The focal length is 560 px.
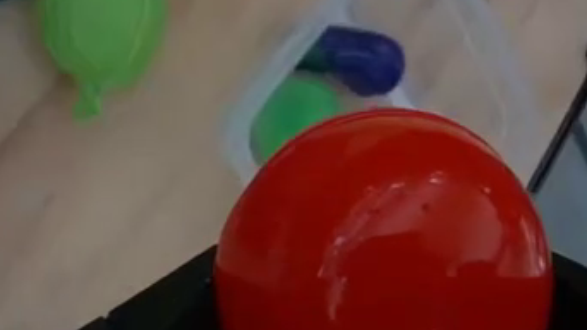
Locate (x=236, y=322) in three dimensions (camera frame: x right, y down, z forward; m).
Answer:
(-0.009, 0.024, 0.083)

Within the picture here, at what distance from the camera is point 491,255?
7.6 cm

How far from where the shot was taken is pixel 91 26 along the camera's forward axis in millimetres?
216

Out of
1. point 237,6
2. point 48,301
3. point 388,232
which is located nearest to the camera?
point 388,232

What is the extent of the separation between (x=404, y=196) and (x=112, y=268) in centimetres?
23.1

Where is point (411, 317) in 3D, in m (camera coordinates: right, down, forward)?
(0.016, 0.021, 0.075)

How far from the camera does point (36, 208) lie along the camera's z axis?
255mm

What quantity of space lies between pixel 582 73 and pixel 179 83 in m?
0.39

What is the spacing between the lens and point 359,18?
343mm

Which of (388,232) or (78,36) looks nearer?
(388,232)

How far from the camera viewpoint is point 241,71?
0.993 ft

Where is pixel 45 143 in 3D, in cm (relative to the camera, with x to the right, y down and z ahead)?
(-11.0, -0.9, 25.3)

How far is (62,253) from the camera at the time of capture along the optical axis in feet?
0.86

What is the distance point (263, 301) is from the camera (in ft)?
0.26

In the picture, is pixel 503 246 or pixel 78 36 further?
pixel 78 36

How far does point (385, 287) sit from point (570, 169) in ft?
7.21

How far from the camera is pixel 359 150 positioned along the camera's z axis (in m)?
0.08

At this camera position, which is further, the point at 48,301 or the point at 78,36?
the point at 48,301

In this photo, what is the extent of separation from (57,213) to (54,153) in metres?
0.03

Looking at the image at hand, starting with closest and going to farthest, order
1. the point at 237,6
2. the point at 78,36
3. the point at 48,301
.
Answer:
the point at 78,36
the point at 48,301
the point at 237,6

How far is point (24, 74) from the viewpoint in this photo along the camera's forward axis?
245mm

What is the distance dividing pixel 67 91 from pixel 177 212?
0.08 meters

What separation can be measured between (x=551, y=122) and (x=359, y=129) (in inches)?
17.96
